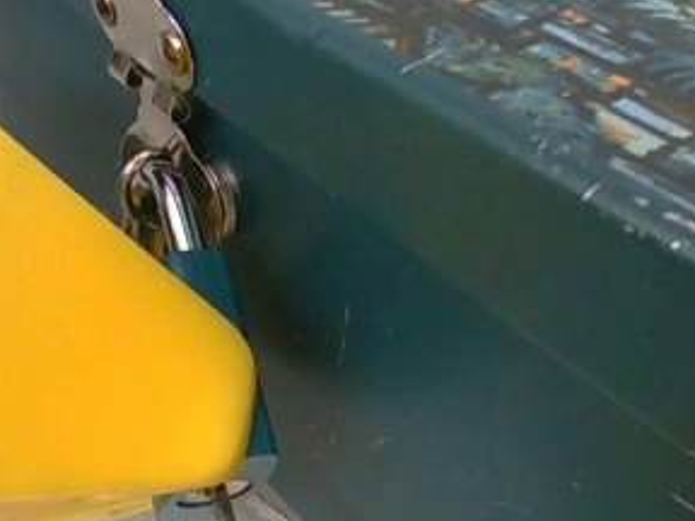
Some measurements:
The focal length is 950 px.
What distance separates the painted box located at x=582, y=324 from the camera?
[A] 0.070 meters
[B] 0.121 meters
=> [A]
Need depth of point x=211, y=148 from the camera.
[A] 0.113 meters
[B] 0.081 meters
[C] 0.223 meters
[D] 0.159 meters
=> [A]
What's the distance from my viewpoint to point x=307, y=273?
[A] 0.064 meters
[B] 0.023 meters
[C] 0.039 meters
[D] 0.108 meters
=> [D]
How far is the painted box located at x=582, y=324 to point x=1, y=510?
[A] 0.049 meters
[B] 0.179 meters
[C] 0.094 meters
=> [A]
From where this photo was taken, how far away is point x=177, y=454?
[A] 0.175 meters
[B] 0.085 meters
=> [B]
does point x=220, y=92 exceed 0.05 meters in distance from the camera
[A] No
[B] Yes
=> [B]
